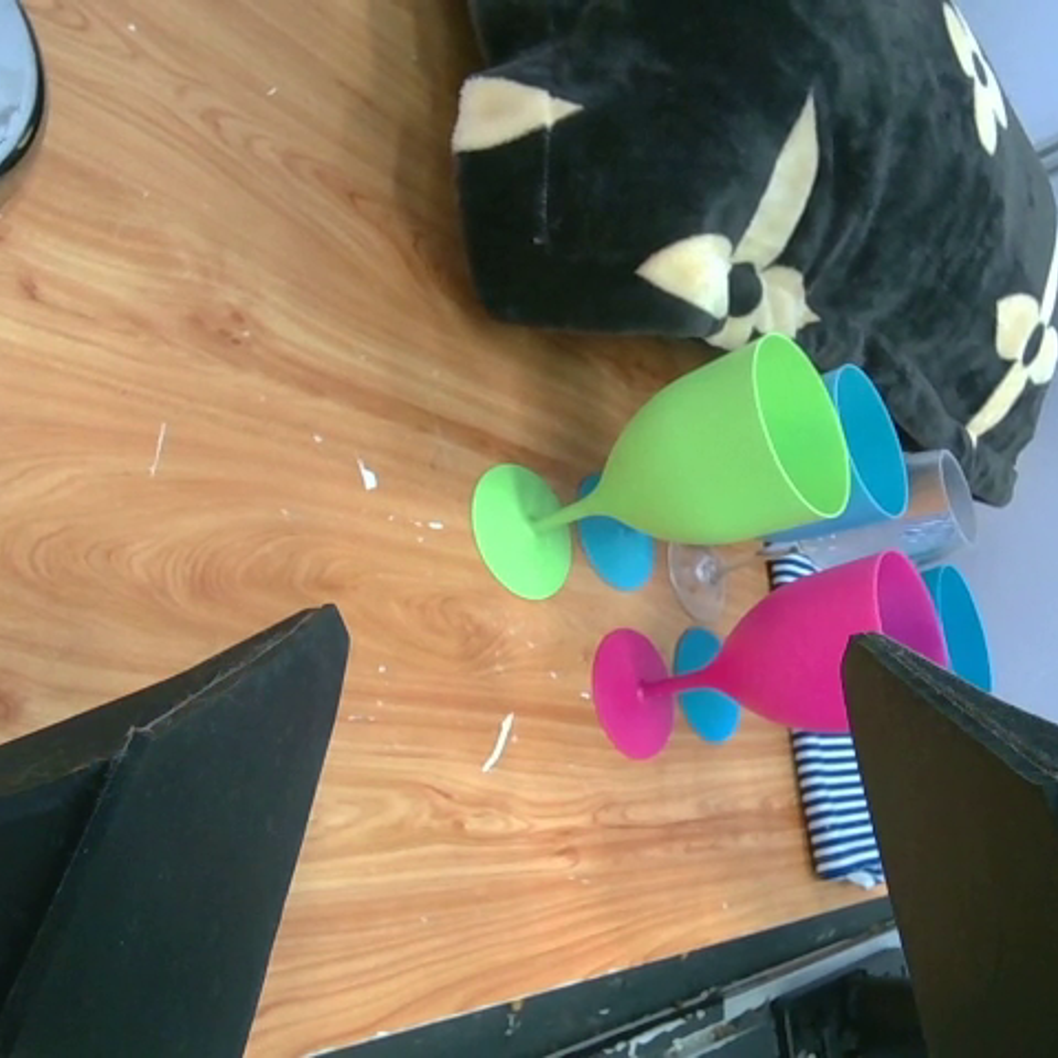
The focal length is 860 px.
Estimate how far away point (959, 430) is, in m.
0.691
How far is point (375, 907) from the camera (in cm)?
33.2
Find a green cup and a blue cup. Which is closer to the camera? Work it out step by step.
Green cup: at (730, 457), depth: about 34.2 cm
Blue cup: at (873, 441), depth: about 46.3 cm
Depths: 34.2 < 46.3
Closer to the camera: green cup
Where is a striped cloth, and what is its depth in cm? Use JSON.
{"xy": [829, 781], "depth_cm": 63.0}
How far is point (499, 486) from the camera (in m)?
0.455
